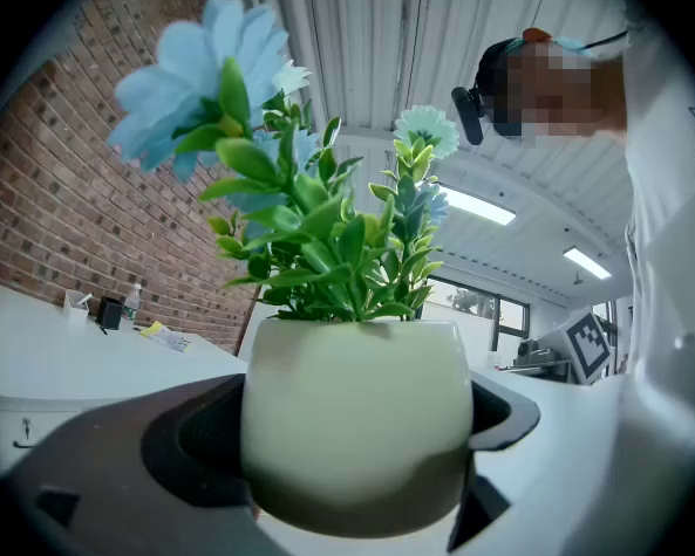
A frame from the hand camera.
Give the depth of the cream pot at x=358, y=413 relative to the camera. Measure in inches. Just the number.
2
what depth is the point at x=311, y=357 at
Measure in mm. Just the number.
66
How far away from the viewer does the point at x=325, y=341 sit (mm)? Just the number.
69
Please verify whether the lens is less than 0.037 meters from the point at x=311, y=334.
No
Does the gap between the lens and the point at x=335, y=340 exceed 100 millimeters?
No
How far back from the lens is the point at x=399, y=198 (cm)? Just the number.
10
